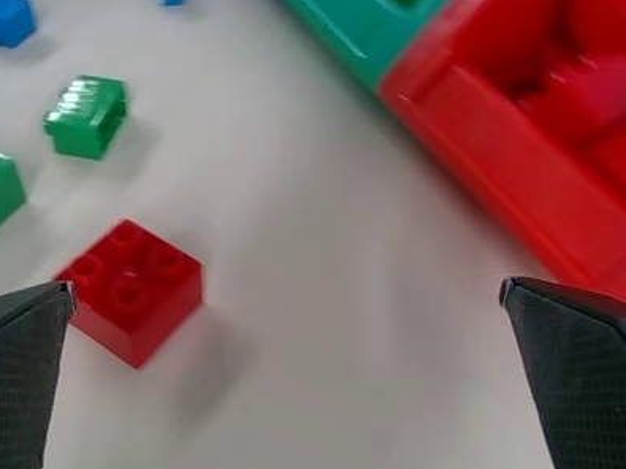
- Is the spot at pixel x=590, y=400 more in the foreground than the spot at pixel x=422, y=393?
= Yes
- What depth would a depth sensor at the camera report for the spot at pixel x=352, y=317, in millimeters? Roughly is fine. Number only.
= 193
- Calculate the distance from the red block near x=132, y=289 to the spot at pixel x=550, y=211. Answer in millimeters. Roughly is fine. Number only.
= 128
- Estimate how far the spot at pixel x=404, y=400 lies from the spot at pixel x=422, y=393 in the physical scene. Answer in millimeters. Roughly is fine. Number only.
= 6
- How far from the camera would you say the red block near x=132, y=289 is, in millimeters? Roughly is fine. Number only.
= 170
